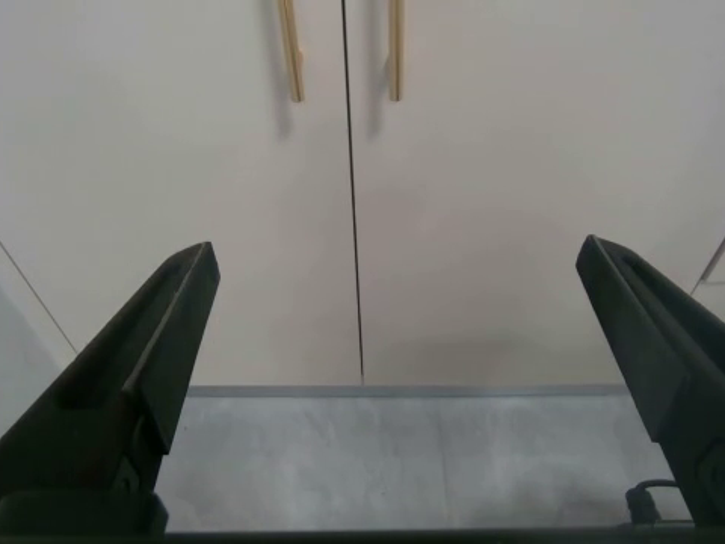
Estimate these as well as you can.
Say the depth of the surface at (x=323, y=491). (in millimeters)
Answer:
approx. 655 mm
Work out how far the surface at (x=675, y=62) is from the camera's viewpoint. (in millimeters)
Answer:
approx. 363 mm
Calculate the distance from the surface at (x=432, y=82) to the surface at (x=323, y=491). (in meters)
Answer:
approx. 0.529 m
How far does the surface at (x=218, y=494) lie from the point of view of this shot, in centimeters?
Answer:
approx. 65.7 cm
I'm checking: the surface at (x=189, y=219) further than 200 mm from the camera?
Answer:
yes
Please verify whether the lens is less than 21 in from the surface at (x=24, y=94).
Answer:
yes
